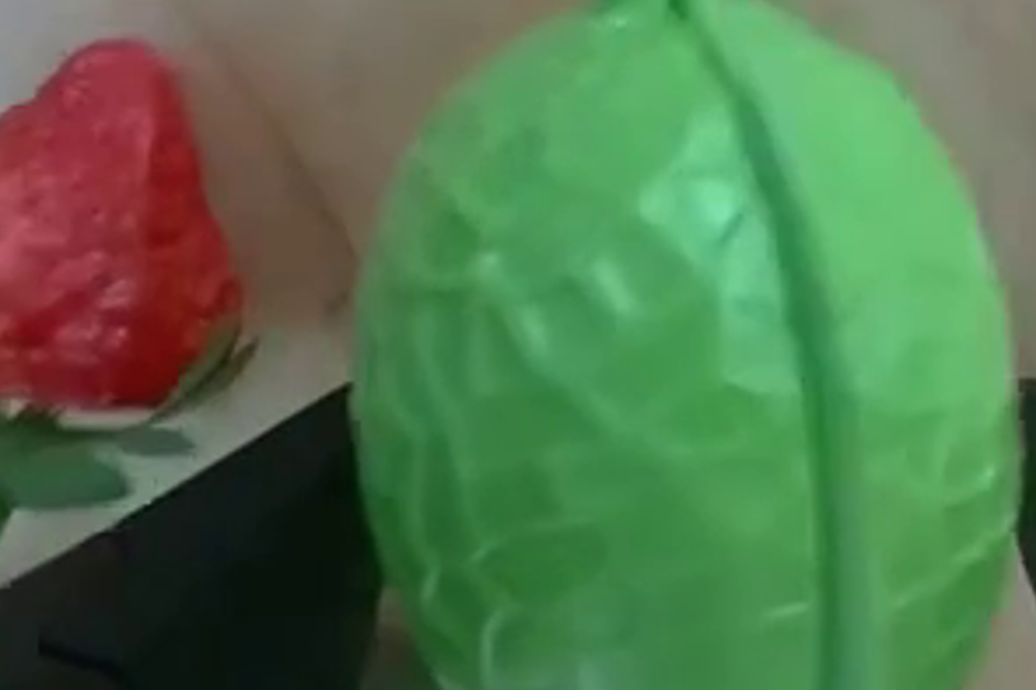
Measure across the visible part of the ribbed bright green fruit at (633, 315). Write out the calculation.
True size ≈ 4.7 cm
Edge pixels: (359, 339), (998, 285)
Size in pixels = √((998 − 359)² + (339 − 285)²) = 641 px
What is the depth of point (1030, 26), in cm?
9.6
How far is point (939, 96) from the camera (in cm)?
9.9
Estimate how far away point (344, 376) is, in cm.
11.7
